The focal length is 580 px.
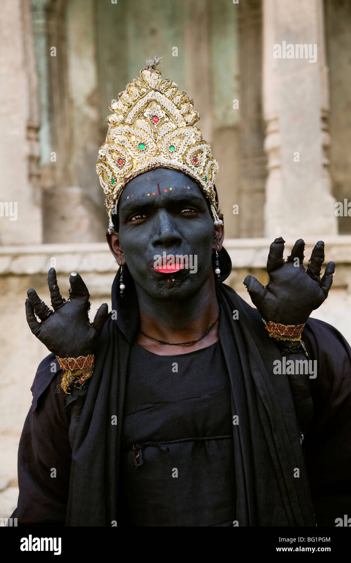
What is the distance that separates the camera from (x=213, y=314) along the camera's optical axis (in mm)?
2168

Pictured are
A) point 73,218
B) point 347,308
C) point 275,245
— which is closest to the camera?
point 275,245

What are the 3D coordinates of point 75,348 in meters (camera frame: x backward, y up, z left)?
(-1.87, -0.22, 0.32)

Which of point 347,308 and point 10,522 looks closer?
point 10,522

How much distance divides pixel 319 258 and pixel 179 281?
46cm

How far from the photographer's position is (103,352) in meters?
2.03

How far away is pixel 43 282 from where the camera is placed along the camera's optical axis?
4.72 m

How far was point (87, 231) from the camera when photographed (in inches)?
235

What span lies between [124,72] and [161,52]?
0.50 meters

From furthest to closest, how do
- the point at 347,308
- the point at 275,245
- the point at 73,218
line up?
the point at 73,218 > the point at 347,308 > the point at 275,245

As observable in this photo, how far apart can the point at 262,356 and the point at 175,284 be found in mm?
398

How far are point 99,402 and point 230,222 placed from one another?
16.4 feet

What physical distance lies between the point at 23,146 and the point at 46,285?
1.28m

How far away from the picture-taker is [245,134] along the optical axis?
6.64 meters

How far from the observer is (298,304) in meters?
1.84

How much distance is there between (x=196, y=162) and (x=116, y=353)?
742 millimetres

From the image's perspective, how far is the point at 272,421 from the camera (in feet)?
6.21

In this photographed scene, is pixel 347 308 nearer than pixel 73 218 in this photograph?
Yes

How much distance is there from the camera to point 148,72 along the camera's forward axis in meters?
2.11

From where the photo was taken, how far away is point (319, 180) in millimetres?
4883

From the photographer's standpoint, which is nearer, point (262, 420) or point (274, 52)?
point (262, 420)

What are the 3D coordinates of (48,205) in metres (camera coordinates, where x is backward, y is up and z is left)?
(-5.81, 0.76, 1.28)

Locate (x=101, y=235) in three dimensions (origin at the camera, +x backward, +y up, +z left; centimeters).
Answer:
(-633, 50, 82)
